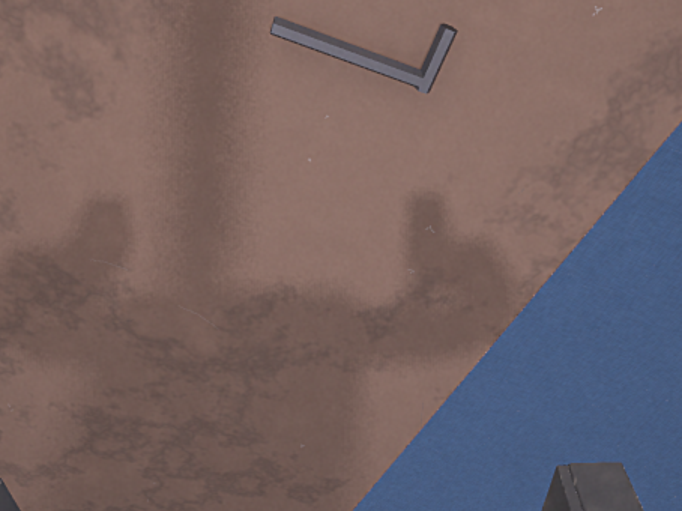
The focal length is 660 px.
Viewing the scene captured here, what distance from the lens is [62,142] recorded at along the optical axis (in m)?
0.338

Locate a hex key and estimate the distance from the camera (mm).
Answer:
(368, 57), 302 mm

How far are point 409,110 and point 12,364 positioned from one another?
0.308 meters

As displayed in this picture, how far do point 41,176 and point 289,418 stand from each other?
0.747 feet

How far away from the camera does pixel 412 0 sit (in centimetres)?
29.4

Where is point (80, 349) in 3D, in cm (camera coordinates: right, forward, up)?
(-16.8, 42.6, -6.1)

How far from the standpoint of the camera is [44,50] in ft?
1.019

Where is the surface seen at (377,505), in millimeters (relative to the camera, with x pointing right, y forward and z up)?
(103, 1807, -697)

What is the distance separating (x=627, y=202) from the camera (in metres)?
1.209

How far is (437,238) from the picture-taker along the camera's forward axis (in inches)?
14.52

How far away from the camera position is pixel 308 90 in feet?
1.049

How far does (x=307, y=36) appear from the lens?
297mm

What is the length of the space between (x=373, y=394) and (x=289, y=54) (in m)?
0.236

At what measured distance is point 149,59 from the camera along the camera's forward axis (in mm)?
312
